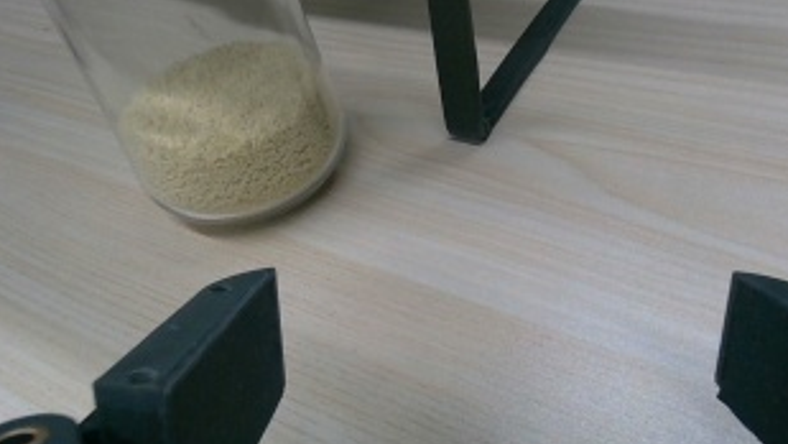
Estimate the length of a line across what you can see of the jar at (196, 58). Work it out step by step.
Actual span ≈ 4.4 cm
Opposite edges: (103, 109), (296, 4)
Span in pixels = √((296 - 103)² + (109 - 4)²) = 220 px
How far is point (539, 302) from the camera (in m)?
0.107
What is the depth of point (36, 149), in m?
0.166
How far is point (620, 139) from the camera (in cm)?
13.8
